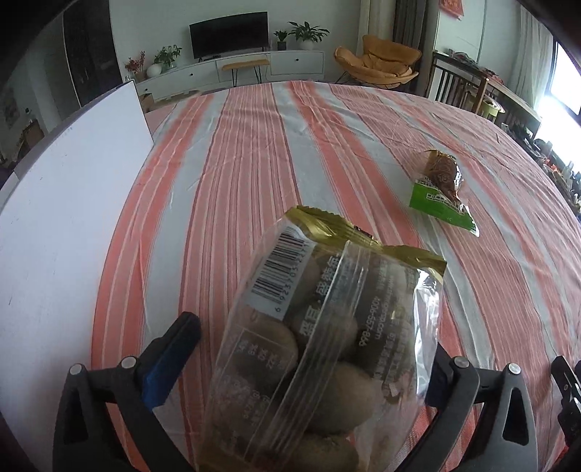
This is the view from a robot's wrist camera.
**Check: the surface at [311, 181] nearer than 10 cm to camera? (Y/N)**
N

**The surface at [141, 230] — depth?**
15.0 cm

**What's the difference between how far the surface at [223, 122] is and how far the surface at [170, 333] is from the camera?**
17.2 cm

